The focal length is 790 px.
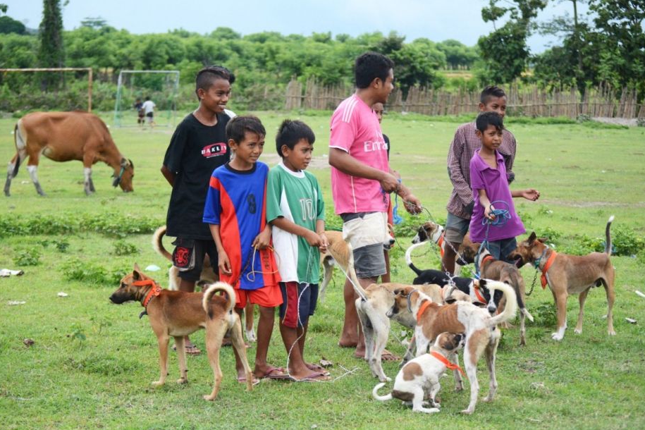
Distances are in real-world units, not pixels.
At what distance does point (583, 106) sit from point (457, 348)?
34443 mm

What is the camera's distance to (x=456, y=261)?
8.22m

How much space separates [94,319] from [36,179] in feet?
34.8

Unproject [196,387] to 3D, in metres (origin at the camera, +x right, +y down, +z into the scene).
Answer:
(-0.97, 1.32, 6.02)

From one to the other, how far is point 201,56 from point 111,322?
59573 mm

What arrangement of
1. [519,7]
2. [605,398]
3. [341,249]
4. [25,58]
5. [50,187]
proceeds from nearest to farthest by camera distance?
1. [605,398]
2. [341,249]
3. [50,187]
4. [519,7]
5. [25,58]

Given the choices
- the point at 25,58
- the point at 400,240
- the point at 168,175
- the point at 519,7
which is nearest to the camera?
the point at 168,175

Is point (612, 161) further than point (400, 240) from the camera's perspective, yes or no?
Yes

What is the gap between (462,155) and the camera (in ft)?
26.4

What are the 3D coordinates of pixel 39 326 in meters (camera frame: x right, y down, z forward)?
(-2.74, 1.07, 7.60)

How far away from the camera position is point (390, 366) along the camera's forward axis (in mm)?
6634

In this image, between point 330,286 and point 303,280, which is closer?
point 303,280

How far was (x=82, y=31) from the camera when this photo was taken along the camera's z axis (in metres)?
67.6

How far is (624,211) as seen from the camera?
1423 cm

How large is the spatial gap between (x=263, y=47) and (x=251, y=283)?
204 ft

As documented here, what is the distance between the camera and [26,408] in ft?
18.0

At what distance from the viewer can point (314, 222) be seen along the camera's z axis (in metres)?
6.20

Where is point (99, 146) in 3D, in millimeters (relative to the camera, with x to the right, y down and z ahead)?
(-5326, -1622, 18761)

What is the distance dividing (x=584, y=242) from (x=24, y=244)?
8056 mm

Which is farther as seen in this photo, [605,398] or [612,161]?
[612,161]

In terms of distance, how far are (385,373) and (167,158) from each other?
256cm

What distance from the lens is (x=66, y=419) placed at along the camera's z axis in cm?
531

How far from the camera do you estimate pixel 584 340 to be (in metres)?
7.24
